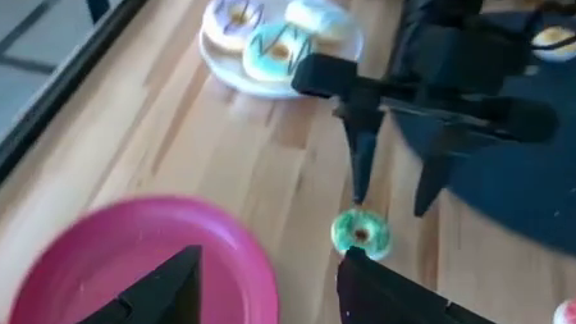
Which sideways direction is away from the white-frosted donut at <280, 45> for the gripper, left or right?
left
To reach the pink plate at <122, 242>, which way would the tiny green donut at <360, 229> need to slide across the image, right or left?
left
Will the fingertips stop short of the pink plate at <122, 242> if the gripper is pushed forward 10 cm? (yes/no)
yes
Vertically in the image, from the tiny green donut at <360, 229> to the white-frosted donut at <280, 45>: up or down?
up
